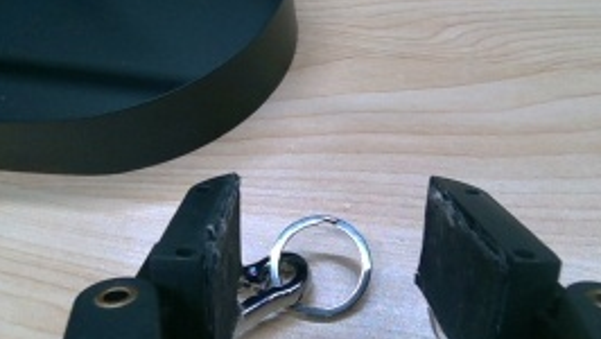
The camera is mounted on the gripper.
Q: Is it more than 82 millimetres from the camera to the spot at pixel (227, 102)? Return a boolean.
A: true
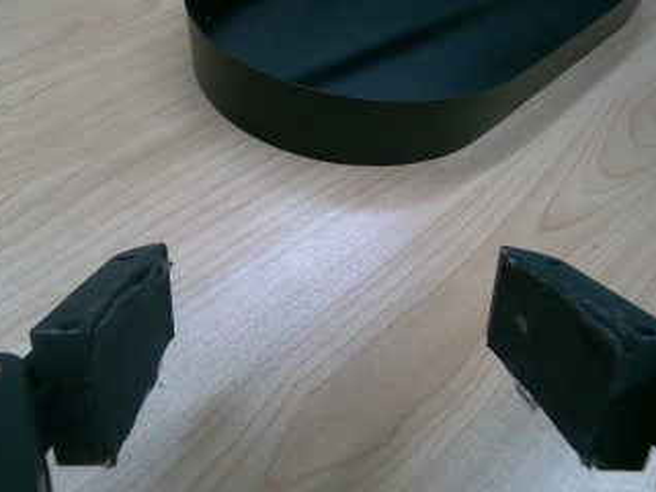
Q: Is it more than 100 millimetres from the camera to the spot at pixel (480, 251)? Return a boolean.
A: true
